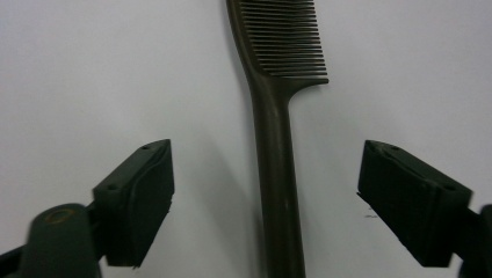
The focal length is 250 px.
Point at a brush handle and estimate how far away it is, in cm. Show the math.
Pixel: (270, 107)
Endpoints: (260, 184), (295, 181)
Size in pixels = √((295 - 260)² + (184 - 181)²) = 35 px
Actual size ≈ 1.7 cm
Distance from the camera = focal length × actual size / size in pixels = 250 × 1.7 / 35 = 12.1 cm
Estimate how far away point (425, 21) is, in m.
0.158
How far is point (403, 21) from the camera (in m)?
0.156
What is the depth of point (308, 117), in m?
0.144
